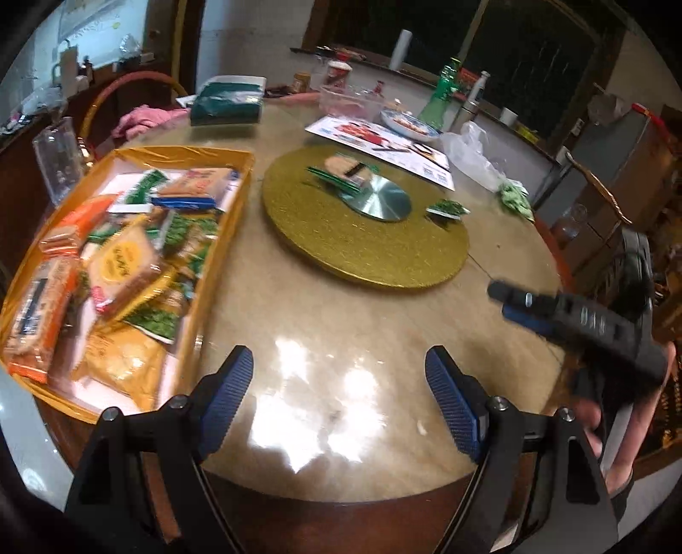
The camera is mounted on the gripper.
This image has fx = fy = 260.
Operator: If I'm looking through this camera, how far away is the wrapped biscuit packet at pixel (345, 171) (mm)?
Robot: About 345 millimeters from the camera.
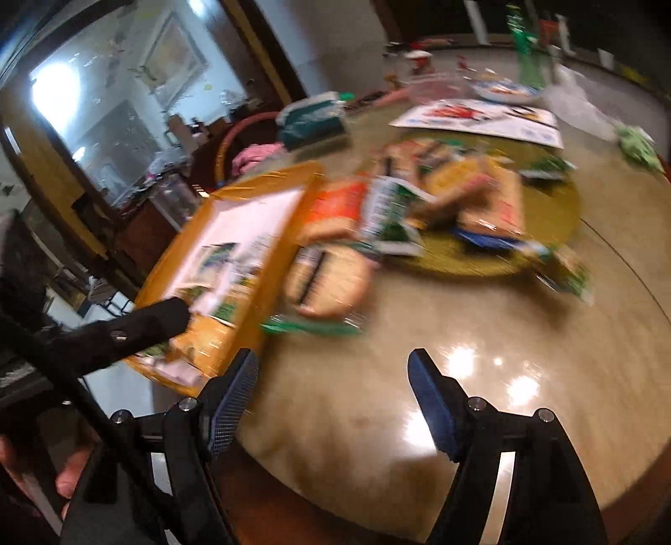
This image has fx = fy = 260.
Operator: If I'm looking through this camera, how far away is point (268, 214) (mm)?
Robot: About 346 millimeters from the camera.
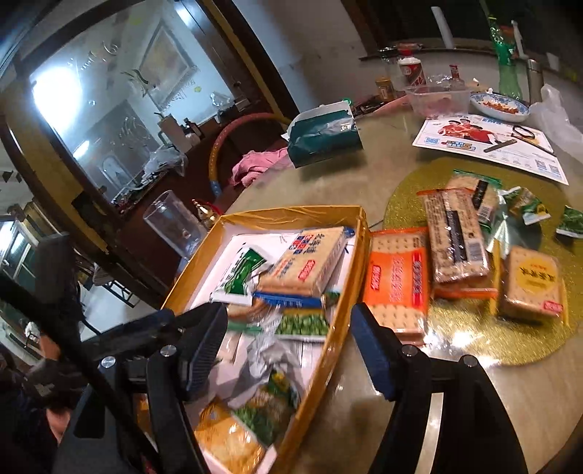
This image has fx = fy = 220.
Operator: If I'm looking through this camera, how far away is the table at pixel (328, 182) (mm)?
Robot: About 401 millimeters from the camera.
